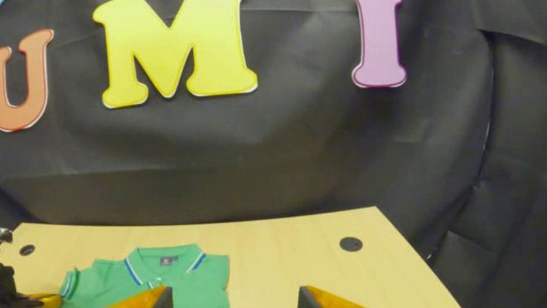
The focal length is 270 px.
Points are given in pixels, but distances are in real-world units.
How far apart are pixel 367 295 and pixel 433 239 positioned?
55.0 centimetres

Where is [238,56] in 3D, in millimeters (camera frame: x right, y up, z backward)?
(-67, 236, -523)

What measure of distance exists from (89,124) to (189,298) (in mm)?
490

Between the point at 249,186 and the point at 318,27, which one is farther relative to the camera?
the point at 249,186

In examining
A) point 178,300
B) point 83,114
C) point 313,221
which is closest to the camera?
point 178,300

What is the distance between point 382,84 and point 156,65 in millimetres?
510

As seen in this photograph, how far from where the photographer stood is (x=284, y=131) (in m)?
0.582

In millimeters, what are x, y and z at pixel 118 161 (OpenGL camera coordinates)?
(-362, -14, -547)

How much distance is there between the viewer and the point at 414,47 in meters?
0.547

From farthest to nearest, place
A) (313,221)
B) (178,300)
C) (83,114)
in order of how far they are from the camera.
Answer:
1. (313,221)
2. (83,114)
3. (178,300)

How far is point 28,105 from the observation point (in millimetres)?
454

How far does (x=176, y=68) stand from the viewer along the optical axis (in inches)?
20.09

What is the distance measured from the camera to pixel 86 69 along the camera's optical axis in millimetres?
474

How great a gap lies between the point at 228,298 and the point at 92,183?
18.18 inches

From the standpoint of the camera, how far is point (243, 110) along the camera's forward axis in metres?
0.557

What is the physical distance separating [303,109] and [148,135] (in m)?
0.350

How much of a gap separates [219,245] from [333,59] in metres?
0.534

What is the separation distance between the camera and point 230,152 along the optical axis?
1.904 feet

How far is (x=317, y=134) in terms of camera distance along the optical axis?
59.7 centimetres

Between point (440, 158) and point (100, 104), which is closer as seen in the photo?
point (100, 104)

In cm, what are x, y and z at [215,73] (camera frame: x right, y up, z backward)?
(-11.6, 19.5, -52.7)

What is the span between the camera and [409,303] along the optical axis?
35.8 cm
